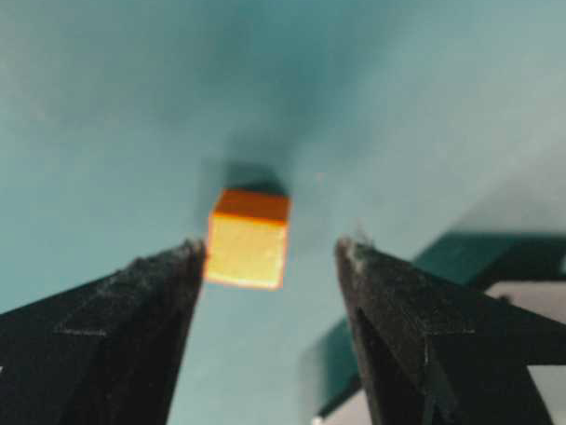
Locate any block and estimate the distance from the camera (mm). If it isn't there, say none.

<248, 238>, 199 mm

